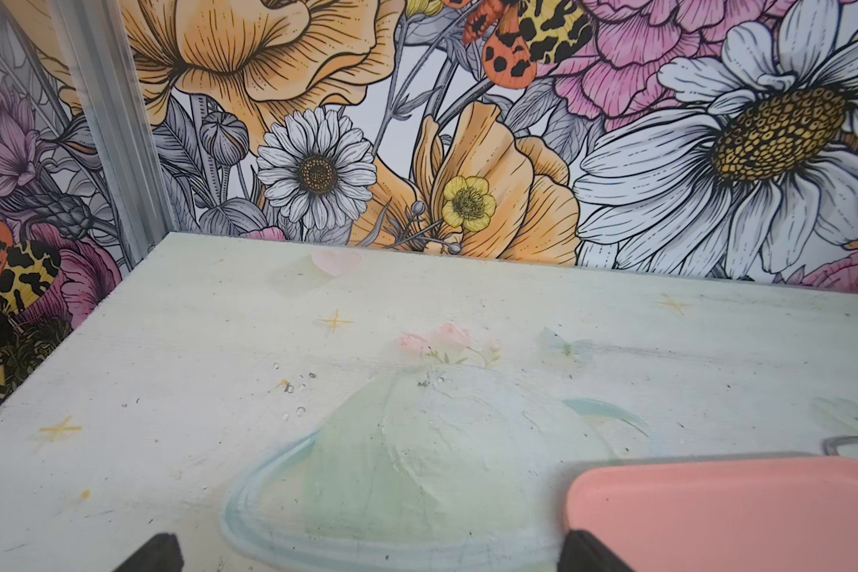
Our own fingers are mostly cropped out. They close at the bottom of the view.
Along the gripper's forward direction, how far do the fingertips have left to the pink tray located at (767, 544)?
3.1 in from the fingertips.
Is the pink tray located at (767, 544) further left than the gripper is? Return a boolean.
false
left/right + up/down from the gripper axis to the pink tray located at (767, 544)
You'd move 8.3 in to the right and 4.0 in down.
